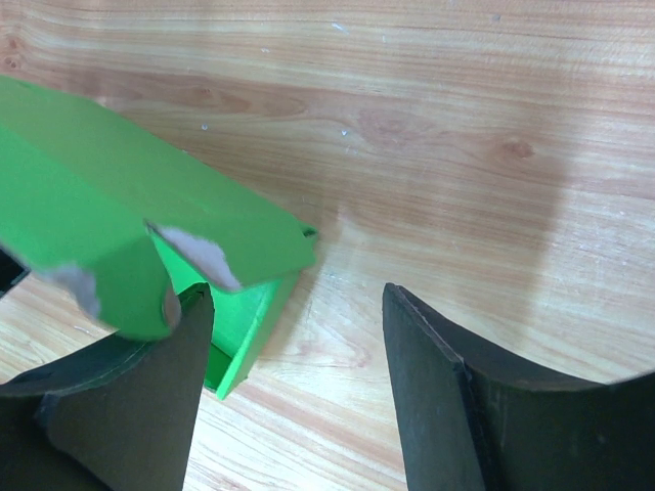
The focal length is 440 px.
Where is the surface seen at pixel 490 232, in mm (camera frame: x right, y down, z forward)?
(59, -5, 163)

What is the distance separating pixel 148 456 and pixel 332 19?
0.525 ft

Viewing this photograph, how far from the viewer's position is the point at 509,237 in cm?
16.1

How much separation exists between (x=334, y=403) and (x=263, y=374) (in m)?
0.04

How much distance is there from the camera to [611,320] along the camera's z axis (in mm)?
153

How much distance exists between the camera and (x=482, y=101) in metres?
0.16

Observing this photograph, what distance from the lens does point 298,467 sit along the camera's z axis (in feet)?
0.70

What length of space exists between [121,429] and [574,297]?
147mm

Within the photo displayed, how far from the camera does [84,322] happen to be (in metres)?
0.26

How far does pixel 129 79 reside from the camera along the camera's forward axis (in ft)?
0.70

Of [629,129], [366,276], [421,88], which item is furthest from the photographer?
[366,276]

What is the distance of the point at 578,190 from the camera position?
0.15 m

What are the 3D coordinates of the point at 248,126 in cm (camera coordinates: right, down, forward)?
(-3.5, -5.3, 19.2)

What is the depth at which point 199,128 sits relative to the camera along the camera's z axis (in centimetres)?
20.2

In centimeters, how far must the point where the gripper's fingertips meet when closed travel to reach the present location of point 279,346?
6.5

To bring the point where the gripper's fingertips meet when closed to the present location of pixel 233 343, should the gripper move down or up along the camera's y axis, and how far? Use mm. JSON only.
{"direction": "down", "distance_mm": 30}

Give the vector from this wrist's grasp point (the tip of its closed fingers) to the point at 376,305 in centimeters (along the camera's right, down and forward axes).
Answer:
(3.6, 0.8, 3.5)

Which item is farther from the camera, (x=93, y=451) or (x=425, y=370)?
(x=425, y=370)

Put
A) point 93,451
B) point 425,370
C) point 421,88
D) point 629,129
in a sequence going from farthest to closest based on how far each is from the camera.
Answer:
point 421,88
point 629,129
point 425,370
point 93,451

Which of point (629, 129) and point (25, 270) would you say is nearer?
point (629, 129)

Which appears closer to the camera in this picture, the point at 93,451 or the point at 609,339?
the point at 93,451

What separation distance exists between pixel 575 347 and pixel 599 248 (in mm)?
36

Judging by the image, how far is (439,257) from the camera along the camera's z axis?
0.17m

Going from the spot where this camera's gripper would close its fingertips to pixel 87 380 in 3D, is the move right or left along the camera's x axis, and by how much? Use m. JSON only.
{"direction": "left", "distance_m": 0.022}

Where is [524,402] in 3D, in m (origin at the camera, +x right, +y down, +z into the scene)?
(0.024, 0.019, 0.055)

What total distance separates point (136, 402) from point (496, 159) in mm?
137

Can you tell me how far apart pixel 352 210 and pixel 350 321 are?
4.8 centimetres
